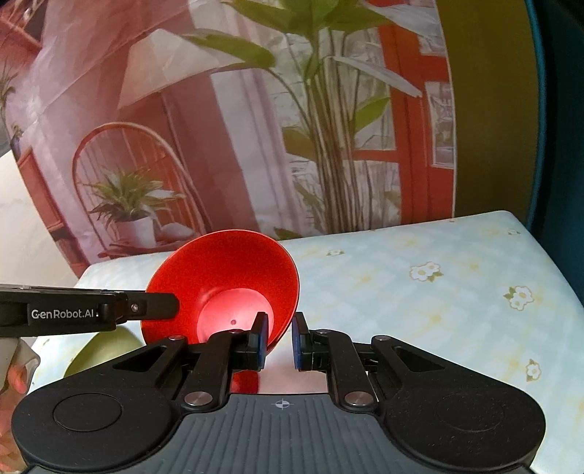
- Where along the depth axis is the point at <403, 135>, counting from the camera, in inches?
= 15.0
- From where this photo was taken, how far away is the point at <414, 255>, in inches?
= 14.1
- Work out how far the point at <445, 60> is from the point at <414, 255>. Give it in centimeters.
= 31.7
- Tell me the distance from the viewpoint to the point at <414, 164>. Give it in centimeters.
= 40.6
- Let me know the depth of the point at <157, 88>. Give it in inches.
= 16.1
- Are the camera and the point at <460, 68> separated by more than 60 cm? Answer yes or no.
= No.
